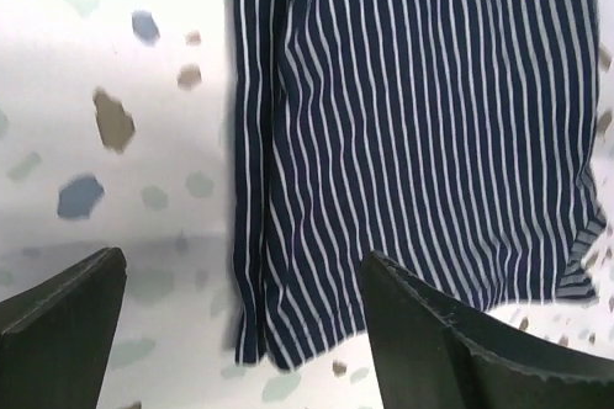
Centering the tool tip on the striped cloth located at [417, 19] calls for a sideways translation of 68mm right.
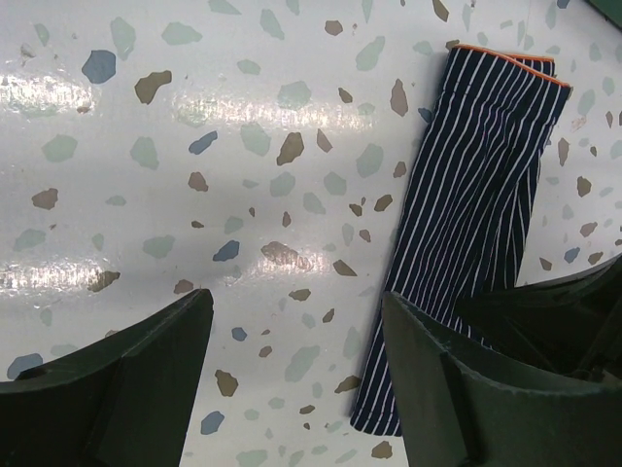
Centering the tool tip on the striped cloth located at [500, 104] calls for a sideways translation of 124mm right.
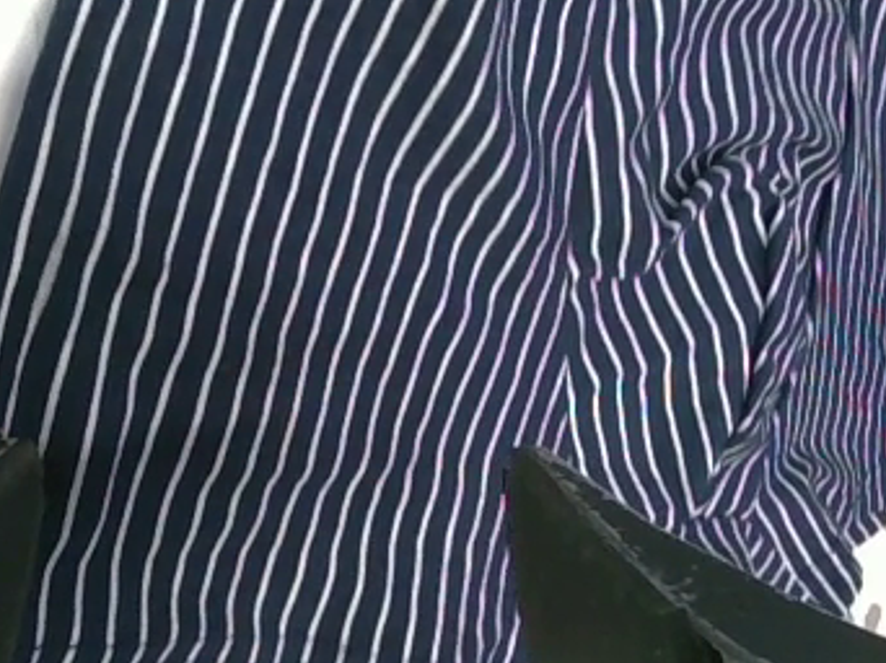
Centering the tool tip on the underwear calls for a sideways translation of 52mm right.
